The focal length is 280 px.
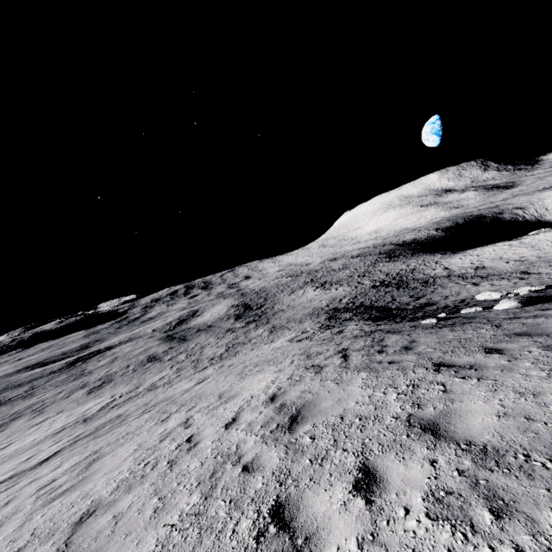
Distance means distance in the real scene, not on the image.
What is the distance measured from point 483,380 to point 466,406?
0.83 m

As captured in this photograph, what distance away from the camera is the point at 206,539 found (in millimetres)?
3189

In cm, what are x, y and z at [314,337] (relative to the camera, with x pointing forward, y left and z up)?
(2036, -283, -455)

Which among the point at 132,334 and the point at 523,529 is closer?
the point at 523,529

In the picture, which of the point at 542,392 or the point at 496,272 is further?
the point at 496,272

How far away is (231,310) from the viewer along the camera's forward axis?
64562 mm

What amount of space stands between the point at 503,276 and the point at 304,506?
3603 cm

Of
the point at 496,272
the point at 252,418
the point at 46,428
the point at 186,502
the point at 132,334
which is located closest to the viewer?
the point at 186,502

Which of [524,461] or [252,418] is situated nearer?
[524,461]

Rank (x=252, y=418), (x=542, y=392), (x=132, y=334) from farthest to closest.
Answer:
(x=132, y=334), (x=252, y=418), (x=542, y=392)

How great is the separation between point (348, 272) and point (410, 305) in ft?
142

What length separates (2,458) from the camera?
649 inches

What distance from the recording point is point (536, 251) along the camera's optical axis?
34.8m

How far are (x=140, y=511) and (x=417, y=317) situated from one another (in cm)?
1502

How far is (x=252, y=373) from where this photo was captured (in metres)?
12.4

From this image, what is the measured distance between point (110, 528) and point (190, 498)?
50.6 inches

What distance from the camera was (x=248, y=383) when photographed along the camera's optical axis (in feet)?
33.5

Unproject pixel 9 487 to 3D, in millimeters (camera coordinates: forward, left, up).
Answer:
(9133, 8833, -7007)

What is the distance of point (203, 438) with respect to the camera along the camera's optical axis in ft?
20.5

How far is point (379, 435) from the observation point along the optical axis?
12.8 feet

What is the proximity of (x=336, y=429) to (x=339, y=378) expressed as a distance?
2350mm

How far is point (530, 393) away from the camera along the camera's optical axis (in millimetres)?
3592

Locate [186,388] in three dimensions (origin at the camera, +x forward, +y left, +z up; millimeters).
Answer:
(16234, 5251, -6621)
